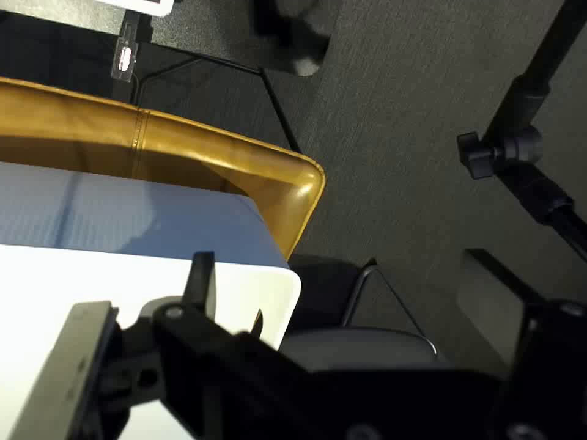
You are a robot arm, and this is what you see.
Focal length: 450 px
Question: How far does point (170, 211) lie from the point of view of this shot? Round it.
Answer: Roughly 43 centimetres.

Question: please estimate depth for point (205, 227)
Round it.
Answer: Roughly 43 centimetres.

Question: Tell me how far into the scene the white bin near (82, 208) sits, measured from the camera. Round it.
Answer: Roughly 39 centimetres.

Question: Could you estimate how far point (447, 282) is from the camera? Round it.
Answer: Roughly 186 centimetres.

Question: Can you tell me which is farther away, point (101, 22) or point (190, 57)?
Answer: Point (190, 57).

